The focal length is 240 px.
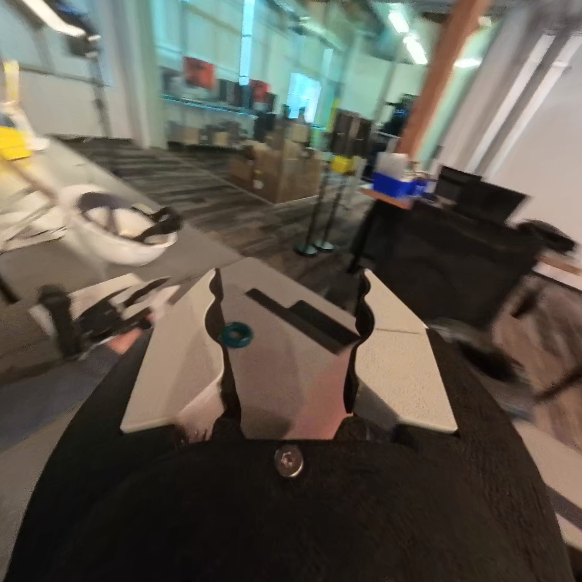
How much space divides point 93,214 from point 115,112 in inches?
195.20

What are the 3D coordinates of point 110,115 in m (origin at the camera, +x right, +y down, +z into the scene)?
(-2.978, -2.898, 4.035)

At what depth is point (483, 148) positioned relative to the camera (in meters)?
3.291

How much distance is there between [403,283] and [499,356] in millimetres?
776

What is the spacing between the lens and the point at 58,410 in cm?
39.7

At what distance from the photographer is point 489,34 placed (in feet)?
8.730

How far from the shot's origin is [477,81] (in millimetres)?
2770

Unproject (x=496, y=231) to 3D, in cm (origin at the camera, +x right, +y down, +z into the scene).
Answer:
(70.4, -20.5, 83.6)

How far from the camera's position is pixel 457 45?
6.064 feet

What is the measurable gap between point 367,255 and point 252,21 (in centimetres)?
575.4

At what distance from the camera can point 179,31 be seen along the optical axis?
4229 millimetres

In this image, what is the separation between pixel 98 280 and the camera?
0.659 m

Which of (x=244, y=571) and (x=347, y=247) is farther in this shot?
(x=347, y=247)

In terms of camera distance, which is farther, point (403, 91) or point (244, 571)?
point (403, 91)

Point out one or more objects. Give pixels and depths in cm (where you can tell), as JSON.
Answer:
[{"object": "black strip", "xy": [302, 318], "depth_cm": 70.3}, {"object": "small teal ring", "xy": [235, 334]}, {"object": "white hard hat", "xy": [126, 226], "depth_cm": 77.6}]

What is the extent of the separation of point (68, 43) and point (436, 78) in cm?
242.1

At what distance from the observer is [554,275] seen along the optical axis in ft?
11.519

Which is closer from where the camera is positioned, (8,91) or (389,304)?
(389,304)
